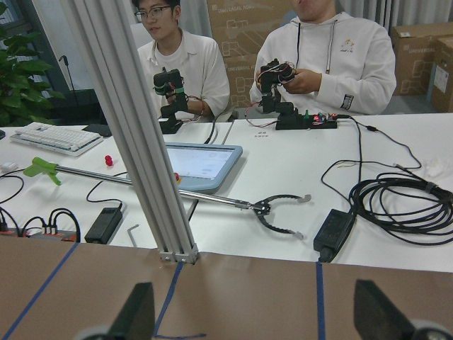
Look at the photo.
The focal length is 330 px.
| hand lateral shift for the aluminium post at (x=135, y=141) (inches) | 5 to the left |
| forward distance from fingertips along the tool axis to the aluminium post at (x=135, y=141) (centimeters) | 29 |
